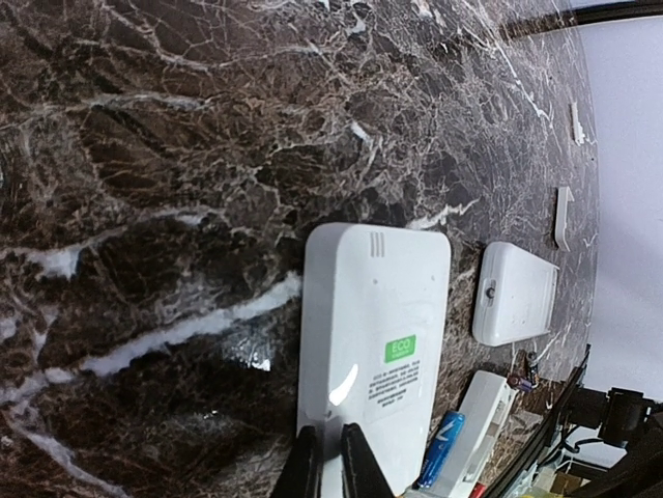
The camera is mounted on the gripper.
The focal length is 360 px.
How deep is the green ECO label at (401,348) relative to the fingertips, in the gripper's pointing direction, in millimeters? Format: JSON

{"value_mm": 23}

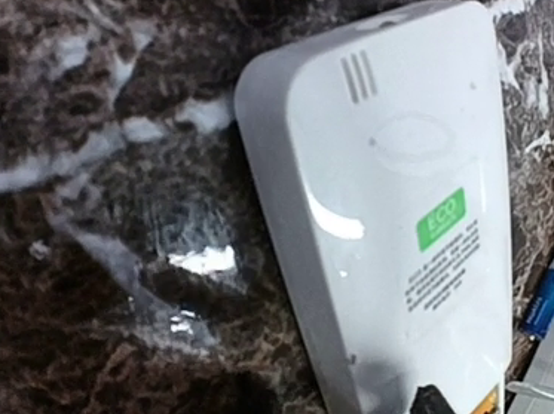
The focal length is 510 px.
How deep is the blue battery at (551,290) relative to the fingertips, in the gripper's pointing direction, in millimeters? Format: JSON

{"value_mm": 70}

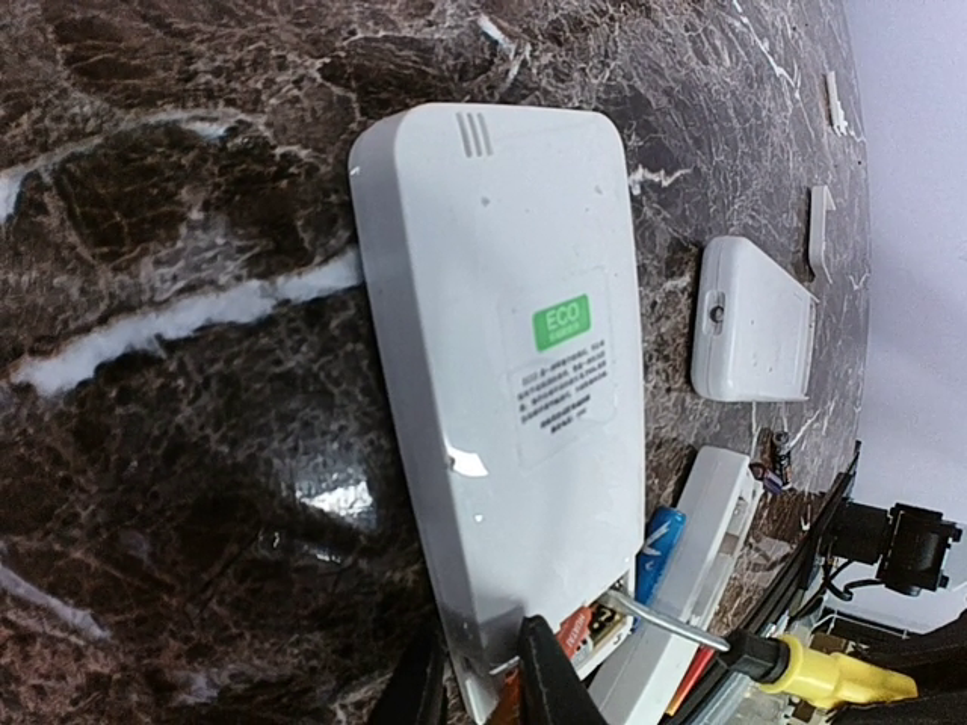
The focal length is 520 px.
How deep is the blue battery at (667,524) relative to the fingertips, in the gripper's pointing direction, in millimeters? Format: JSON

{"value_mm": 55}

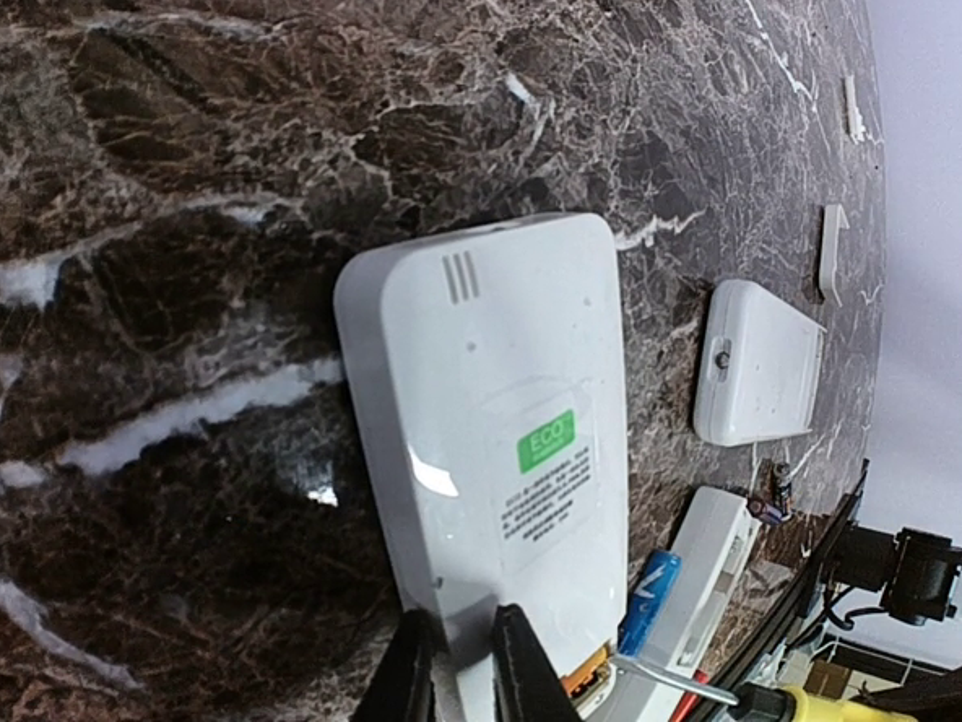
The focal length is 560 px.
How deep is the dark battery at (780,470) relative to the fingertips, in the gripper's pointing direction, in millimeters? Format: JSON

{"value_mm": 136}

